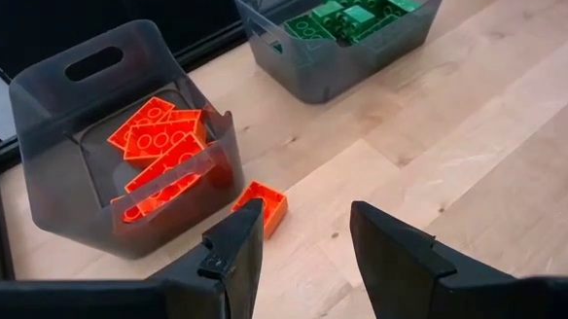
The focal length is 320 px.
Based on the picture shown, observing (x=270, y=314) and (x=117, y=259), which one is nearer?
(x=270, y=314)

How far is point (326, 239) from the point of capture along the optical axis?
0.788ft

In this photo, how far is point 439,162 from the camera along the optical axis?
0.268 meters

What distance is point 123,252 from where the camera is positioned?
0.227m

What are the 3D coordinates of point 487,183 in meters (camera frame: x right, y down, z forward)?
(0.161, 0.019, 0.252)

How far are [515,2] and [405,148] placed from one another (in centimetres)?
26.8

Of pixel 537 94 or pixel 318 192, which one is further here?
pixel 537 94

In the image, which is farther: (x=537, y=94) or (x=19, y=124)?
(x=537, y=94)

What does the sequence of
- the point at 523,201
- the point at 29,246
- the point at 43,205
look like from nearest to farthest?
the point at 43,205
the point at 523,201
the point at 29,246

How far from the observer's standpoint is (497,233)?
0.750 feet

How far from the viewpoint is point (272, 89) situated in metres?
0.339

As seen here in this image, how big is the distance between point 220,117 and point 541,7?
1.308 feet

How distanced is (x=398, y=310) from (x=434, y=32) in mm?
375

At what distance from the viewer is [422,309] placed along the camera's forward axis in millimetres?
62

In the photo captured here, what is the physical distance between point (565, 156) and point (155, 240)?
33.4 centimetres

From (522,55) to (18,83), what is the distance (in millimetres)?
485

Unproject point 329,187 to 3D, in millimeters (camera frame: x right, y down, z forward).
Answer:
(38, 23, 265)

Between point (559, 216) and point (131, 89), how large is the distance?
1.315 feet

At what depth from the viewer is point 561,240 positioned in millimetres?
221

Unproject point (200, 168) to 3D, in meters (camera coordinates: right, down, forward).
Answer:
(-0.056, 0.006, 0.209)

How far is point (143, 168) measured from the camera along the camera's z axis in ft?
0.915

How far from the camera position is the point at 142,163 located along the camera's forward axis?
273mm

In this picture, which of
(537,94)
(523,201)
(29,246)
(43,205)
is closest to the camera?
(43,205)
